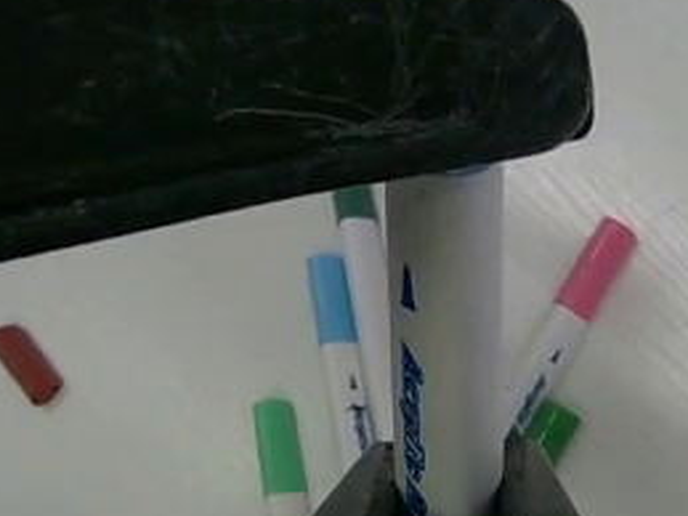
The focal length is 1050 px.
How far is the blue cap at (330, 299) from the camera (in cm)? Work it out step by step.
Actual size ≈ 2.9 cm
Opposite edges: (323, 253), (338, 342)
Size in pixels = √((338 - 323)² + (342 - 253)²) = 90 px
Depth = focal length × actual size / size in pixels = 1050 × 2.9 / 90 = 33.8 cm
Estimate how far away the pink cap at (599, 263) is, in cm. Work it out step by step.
Actual size ≈ 2.9 cm
Opposite edges: (572, 309), (623, 225)
Size in pixels = √((623 - 572)² + (309 - 225)²) = 98 px
Depth = focal length × actual size / size in pixels = 1050 × 2.9 / 98 = 31.1 cm
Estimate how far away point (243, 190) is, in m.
0.091
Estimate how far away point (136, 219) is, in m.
0.089
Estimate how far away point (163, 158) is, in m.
0.088
